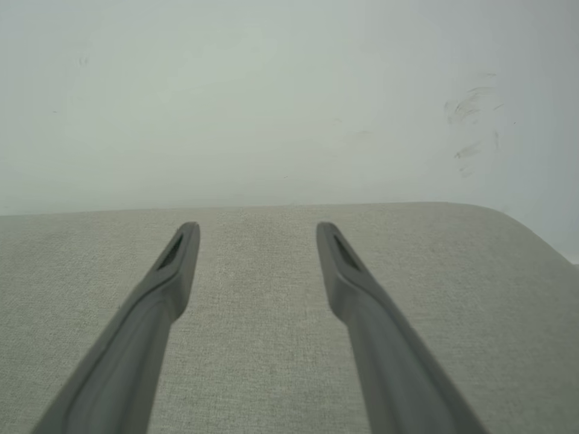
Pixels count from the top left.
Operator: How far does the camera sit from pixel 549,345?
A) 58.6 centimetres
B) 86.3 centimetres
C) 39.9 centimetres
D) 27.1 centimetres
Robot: D) 27.1 centimetres
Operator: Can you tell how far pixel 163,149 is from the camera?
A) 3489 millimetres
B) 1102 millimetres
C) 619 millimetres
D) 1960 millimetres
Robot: C) 619 millimetres
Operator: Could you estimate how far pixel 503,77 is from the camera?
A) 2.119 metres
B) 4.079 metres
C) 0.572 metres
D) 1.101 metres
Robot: C) 0.572 metres
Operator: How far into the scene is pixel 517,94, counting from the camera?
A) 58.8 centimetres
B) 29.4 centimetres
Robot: A) 58.8 centimetres
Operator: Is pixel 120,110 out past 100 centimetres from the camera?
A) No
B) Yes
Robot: A) No
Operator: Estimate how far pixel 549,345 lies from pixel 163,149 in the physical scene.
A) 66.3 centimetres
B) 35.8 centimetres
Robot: A) 66.3 centimetres
